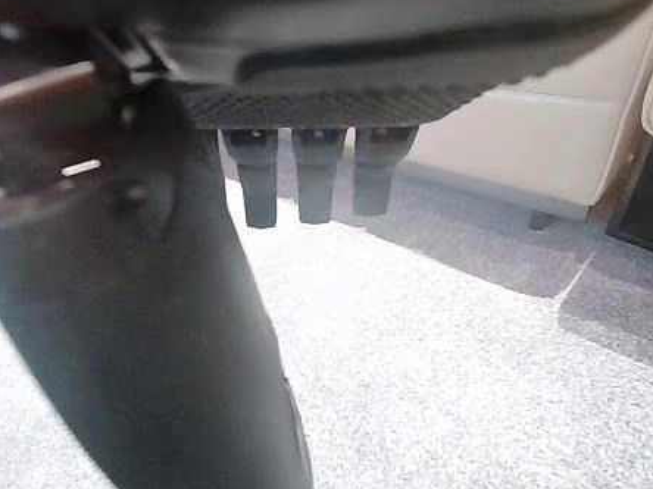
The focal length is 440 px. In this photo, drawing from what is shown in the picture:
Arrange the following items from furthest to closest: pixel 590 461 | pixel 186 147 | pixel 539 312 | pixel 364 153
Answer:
pixel 539 312 > pixel 590 461 > pixel 364 153 > pixel 186 147

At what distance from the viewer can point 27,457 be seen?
0.494 meters

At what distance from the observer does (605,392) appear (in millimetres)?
516

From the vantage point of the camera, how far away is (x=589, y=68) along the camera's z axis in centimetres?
54.2

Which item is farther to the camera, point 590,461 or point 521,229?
point 521,229

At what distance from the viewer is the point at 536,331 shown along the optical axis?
1.945ft

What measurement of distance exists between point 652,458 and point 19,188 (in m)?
0.566

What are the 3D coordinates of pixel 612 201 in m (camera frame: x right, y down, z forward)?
(0.397, -0.059, 0.677)

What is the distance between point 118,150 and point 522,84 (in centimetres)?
62.9

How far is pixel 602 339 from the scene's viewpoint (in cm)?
57.4

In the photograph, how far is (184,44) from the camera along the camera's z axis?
0.168 feet

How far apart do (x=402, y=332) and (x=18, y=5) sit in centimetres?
59.3

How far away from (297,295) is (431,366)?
0.727ft

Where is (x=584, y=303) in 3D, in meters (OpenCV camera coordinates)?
(0.333, 0.077, 0.623)

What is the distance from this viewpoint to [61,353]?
0.060m

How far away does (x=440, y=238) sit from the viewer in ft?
2.512

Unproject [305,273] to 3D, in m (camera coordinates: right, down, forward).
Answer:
(-0.037, 0.048, 0.722)

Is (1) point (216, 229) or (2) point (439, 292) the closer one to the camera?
(1) point (216, 229)

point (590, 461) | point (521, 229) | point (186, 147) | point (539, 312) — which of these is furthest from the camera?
point (521, 229)

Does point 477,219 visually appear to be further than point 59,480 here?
Yes

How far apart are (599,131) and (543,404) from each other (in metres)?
0.324

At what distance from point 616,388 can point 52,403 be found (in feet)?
1.935

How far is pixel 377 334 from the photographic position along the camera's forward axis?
60.6 cm
